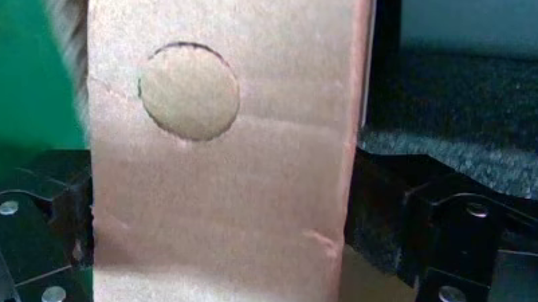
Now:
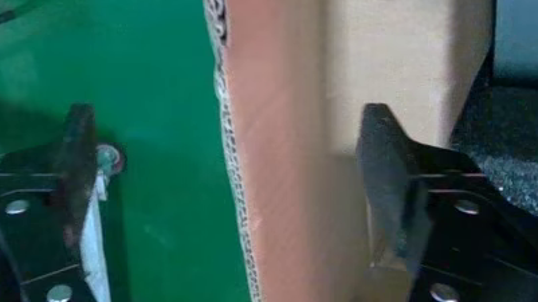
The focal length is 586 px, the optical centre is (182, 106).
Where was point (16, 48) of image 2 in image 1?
out of view
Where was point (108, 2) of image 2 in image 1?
[21, 13]
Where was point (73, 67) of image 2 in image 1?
out of view
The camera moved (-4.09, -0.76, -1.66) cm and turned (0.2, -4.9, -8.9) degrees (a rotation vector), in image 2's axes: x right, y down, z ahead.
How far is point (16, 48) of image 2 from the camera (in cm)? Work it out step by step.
In image 1: out of view, so can't triangulate
Depth by eye ≈ 160.1 cm
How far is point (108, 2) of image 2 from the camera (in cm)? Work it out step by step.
In image 1: (21, 13)
Lens distortion: small
Without the rotation = (21, 13) rotated by (-0.2, 4.9, 8.9) degrees = (89, -3)
Shift in x = 89 - 108 = -19 px
Pixels from centre = 89 - 182 = -93 px
Depth = (focal length * move right - pixels from centre * move ahead) / shift = (586 * (-4.09) - (-93) * (-1.66)) / (-19) = (-2396.74 - 154.38) / (-19) = -2551.12 / (-19) = 134.3 cm
